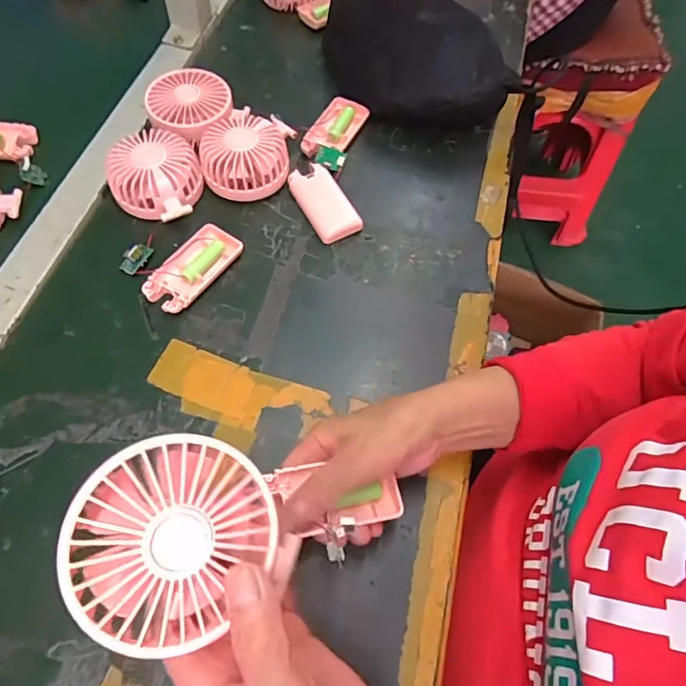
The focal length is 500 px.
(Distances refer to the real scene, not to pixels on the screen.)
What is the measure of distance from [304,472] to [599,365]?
223 millimetres

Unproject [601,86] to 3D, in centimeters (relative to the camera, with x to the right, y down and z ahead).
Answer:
(52.9, -52.5, 102.0)

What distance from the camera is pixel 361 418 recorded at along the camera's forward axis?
32.9 cm

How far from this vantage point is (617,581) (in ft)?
0.755

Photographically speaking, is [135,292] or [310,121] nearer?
[135,292]

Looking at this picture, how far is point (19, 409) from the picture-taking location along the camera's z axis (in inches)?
15.58

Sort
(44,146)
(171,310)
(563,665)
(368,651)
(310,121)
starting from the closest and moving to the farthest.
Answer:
(563,665), (368,651), (171,310), (310,121), (44,146)

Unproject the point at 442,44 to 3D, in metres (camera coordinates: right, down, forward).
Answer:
(0.106, -0.319, 0.533)

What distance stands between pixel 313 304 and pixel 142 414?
0.174 m

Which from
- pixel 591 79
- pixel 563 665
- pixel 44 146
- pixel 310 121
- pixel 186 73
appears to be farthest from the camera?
pixel 591 79

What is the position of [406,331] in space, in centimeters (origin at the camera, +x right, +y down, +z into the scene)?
(5.8, -1.1, 45.4)

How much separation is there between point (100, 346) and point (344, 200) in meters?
0.266

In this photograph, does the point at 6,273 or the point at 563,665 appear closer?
the point at 563,665

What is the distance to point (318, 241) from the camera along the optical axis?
0.494 m

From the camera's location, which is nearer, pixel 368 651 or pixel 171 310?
pixel 368 651

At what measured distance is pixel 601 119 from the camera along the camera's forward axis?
3.568ft

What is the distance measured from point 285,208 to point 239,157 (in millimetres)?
66

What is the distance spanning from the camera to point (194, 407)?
0.408 meters

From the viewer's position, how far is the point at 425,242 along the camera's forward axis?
0.497 meters

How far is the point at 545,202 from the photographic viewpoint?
1.272 meters

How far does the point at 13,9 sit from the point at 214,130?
414 millimetres

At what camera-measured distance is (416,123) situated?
55.7 centimetres

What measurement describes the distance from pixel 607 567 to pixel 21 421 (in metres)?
0.411
